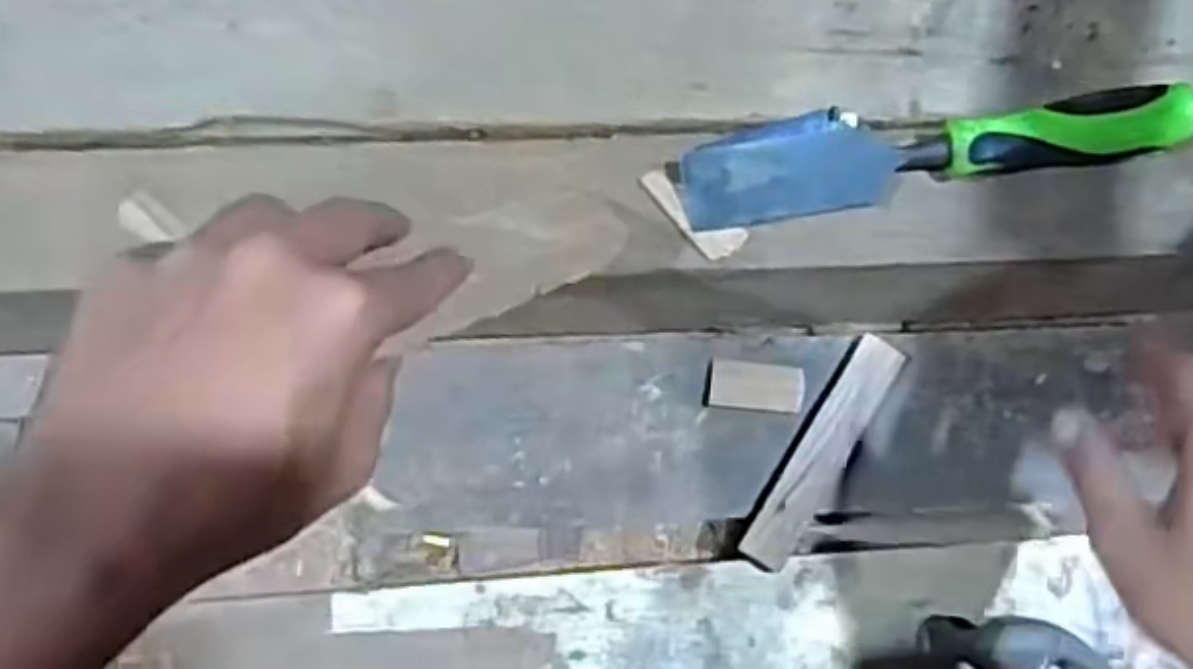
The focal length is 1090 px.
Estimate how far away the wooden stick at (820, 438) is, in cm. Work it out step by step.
Opposite edges: (889, 340), (755, 568)
Real size ≈ 15.6 cm
Apparent size = √((889 − 755)² + (568 − 340)²) = 264 px
Distance from the camera = focal length × real size ÷ apparent size = 1090 × 15.6 ÷ 264 = 64.4 cm
